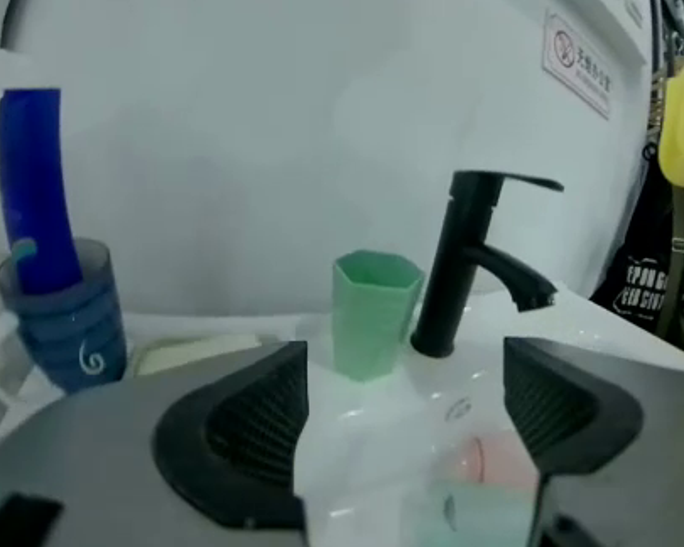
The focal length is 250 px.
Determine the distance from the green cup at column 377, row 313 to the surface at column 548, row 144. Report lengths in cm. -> 38.2 cm.
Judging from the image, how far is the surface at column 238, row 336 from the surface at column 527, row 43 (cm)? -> 49.8 cm.
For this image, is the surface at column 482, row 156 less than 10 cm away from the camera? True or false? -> False.
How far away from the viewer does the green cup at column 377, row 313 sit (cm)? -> 17.7 cm.
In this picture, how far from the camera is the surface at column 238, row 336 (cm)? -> 21.1 cm.
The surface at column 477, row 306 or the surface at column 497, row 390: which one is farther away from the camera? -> The surface at column 477, row 306.
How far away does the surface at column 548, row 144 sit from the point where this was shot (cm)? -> 27.6 cm.
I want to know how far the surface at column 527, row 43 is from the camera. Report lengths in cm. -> 19.7 cm.
